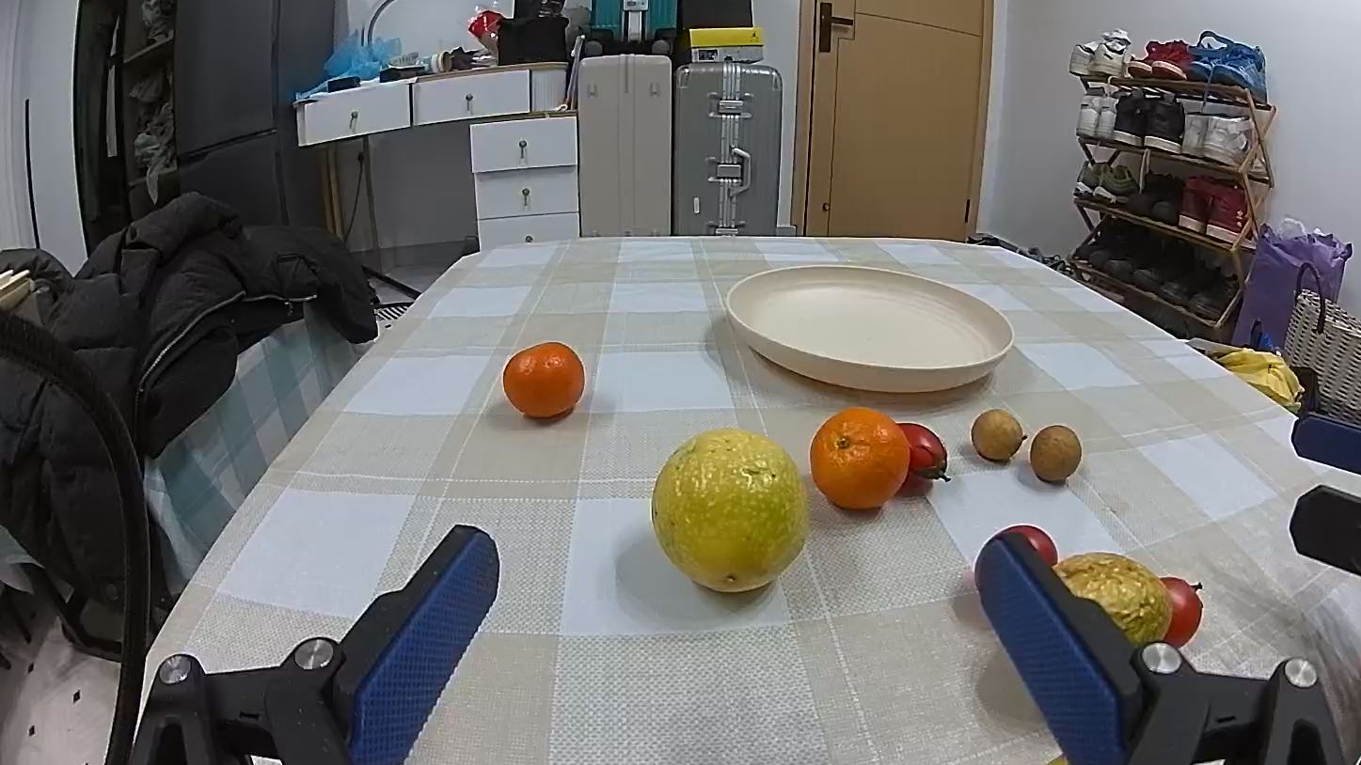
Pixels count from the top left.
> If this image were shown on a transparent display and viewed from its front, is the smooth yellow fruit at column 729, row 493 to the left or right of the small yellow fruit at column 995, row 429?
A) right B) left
B
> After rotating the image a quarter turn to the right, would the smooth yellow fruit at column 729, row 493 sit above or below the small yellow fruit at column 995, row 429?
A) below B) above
B
